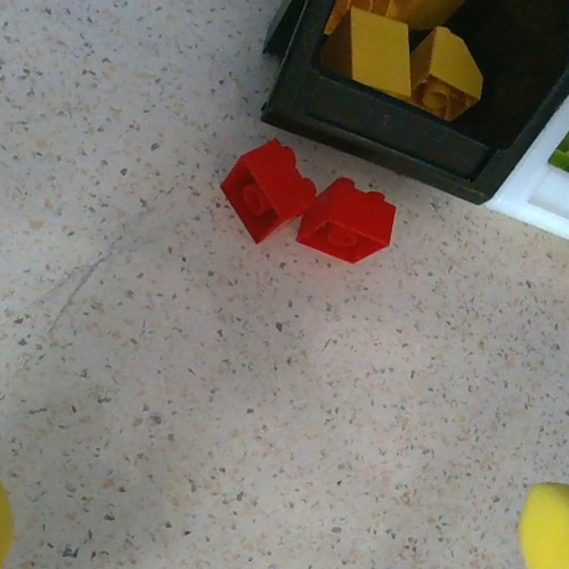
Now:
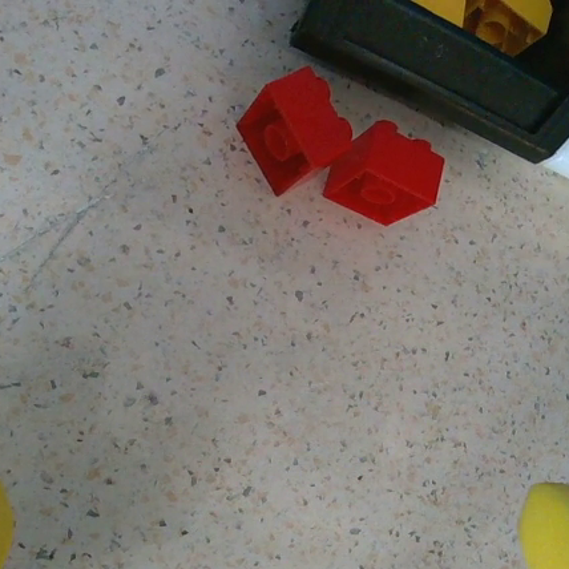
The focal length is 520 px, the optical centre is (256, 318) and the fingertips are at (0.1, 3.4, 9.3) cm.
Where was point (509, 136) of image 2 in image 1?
[453, 184]
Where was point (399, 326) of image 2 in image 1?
[368, 349]
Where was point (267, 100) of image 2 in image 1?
[242, 167]
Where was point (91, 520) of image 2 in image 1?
[107, 523]
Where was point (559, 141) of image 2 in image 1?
[495, 186]
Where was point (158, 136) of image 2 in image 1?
[155, 199]
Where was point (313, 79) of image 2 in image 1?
[280, 148]
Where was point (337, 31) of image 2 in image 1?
[298, 108]
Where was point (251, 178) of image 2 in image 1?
[235, 230]
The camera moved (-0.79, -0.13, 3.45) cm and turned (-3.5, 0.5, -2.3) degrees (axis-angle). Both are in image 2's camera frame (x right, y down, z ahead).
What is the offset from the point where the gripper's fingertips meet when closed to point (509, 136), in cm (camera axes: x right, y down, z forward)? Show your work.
In image 1: (453, 184)
Lens distortion: small
Corrected for the turn = (453, 184) rotated by (3.5, -0.5, 2.3) degrees = (457, 158)
Shift in x = 457 − 509 = -52 px
Pixels from centre = 457 − 256 = 201 px
Depth = (focal length × move right − pixels from centre × move ahead) / shift = (520 × (-0.79) − 201 × 3.45) / (-52) = (-410.8 − 693.45) / (-52) = -1104.25 / (-52) = 21.2 cm
Right of the camera ≈ 10.5 cm
Down from the camera ≈ -7.5 cm
From the fingertips = (right, down, depth) − fingertips = (10.5, -7.5, 21.2) − (0.1, 3.4, 9.3) = (10.4, -10.9, 11.9) cm
Between the fingers? no
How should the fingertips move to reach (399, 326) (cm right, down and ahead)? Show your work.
In image 1: (368, 349)
Lens distortion: small
Corrected for the turn = (368, 349) rotated by (3.5, -0.5, 2.3) degrees = (362, 322)
Shift in x = 362 − 399 = -37 px
Pixels from centre = 362 − 256 = 106 px
Depth = (focal length × move right − pixels from centre × move ahead) / shift = (520 × (-0.79) − 106 × 3.45) / (-37) = (-410.8 − 365.7) / (-37) = -776.5 / (-37) = 21.0 cm
Right of the camera = (x − centre x) × depth / focal length = (399 − 256) × 21.0 / 520 = 5.8 cm
Down from the camera = (y − centre y) × depth / focal length = (326 − 318) × 21.0 / 520 = 0.3 cm
From the fingertips = (right, down, depth) − fingertips = (5.8, 0.3, 21.0) − (0.1, 3.4, 9.3) = (5.7, -3.1, 11.7) cm
Between the fingers? no
